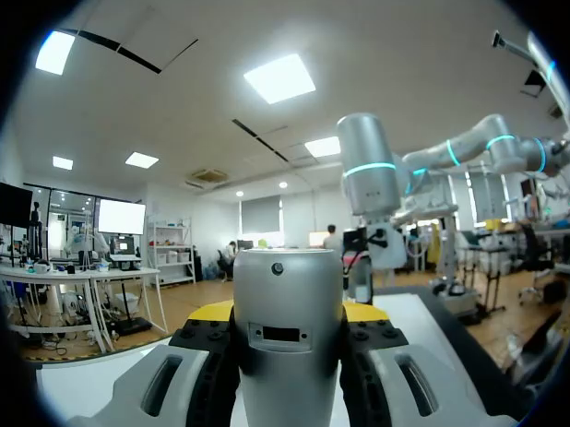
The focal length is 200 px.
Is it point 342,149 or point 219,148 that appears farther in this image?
point 219,148

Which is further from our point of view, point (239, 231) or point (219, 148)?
point (239, 231)

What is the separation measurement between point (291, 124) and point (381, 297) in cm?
262.4

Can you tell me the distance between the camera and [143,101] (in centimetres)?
163.0

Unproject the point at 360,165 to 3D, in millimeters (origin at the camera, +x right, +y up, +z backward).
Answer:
(126, 82, -306)

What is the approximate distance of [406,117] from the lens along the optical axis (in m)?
2.25

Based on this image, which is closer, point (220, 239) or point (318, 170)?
point (318, 170)

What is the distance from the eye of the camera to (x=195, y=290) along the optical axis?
375.2 centimetres

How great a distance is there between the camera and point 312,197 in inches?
211.27

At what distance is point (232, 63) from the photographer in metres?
1.45

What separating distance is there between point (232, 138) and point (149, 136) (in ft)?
4.59

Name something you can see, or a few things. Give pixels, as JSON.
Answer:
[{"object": "probe", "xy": [288, 305]}]

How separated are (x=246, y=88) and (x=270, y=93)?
0.949 ft

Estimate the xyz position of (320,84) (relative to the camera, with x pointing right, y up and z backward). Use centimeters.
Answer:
(38.5, 146.3, -183.4)

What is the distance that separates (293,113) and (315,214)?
326.9 centimetres

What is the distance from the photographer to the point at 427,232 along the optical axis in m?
4.02

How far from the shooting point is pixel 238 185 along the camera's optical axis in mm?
4922

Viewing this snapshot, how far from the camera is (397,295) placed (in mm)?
576
